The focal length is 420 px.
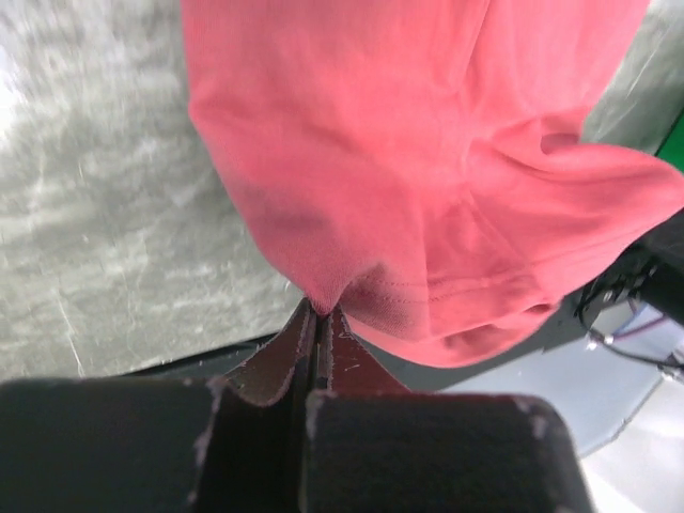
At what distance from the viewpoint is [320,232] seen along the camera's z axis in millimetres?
165

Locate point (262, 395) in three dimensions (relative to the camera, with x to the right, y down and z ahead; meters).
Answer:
(-0.013, 0.022, 0.067)

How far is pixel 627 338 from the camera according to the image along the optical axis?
0.507 m

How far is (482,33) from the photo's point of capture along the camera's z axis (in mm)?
186

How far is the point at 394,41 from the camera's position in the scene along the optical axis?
0.171 m

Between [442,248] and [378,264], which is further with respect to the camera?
[442,248]

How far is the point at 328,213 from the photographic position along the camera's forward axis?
171 millimetres

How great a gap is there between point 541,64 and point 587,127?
0.079 meters

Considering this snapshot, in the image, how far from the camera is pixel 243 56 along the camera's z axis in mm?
149

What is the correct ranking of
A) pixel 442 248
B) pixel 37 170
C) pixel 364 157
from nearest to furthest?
pixel 37 170 → pixel 364 157 → pixel 442 248

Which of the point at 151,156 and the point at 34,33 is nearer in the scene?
the point at 34,33

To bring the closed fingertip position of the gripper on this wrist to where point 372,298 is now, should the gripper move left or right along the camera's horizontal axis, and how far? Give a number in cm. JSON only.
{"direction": "right", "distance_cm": 1.8}

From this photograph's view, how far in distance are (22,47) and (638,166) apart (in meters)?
0.262

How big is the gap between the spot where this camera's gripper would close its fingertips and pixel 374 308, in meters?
0.025

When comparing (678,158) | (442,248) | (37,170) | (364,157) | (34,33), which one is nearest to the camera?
(34,33)

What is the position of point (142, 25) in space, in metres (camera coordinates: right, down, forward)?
(-0.065, -0.077, 0.136)

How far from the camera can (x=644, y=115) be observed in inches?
11.17

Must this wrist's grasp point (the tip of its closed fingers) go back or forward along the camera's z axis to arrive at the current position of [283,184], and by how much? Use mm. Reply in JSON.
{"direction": "forward", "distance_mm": 19}

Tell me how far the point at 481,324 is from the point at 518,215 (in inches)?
2.51

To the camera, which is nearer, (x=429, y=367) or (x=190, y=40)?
(x=190, y=40)

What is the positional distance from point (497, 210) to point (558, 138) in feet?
0.191

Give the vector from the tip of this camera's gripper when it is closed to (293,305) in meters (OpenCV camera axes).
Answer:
(-0.021, 0.008, 0.087)

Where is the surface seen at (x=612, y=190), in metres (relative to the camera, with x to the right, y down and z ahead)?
(0.139, -0.035, 0.211)

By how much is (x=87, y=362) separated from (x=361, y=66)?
7.26 inches

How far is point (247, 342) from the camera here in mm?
237

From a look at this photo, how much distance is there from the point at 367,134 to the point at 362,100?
1.4cm

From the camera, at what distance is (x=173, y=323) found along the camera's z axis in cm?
20.7
